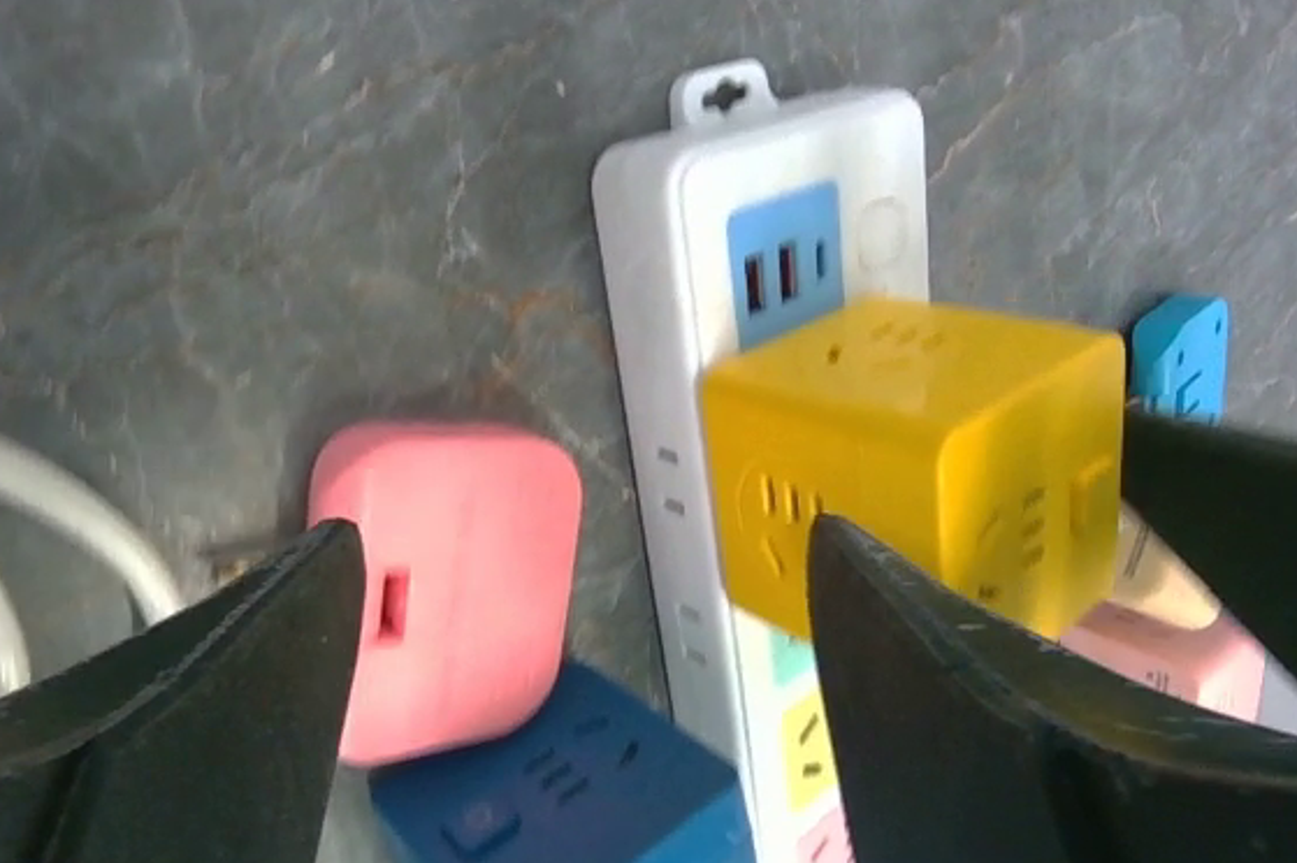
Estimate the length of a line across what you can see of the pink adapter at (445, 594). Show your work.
Actual size ≈ 6.7 cm
Endpoints: (445, 425), (445, 748)
Size in the image = 748 - 425 = 323 px
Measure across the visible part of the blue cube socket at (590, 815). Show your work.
Actual size ≈ 7.5 cm
Endpoints: (379, 815), (745, 815)
Size in the image = 745 - 379 = 366 px
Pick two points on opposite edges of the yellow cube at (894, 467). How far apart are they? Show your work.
Actual size ≈ 7.9 cm
Endpoints: (711, 467), (1119, 467)
Size in the image = 1119 - 711 = 408 px
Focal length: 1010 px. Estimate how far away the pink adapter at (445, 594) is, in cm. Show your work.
Depth = focal length * actual size / size in the image = 1010 * 6.7 / 323 = 21.0 cm
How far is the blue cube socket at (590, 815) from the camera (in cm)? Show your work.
Depth = focal length * actual size / size in the image = 1010 * 7.5 / 366 = 20.7 cm
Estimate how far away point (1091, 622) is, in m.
0.373
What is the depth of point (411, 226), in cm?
19.3
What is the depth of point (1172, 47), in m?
0.352
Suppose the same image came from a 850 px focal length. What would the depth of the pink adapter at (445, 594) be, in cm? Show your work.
Depth = focal length * actual size / size in the image = 850 * 6.7 / 323 = 17.6 cm
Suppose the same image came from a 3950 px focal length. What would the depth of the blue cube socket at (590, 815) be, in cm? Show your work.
Depth = focal length * actual size / size in the image = 3950 * 7.5 / 366 = 80.9 cm
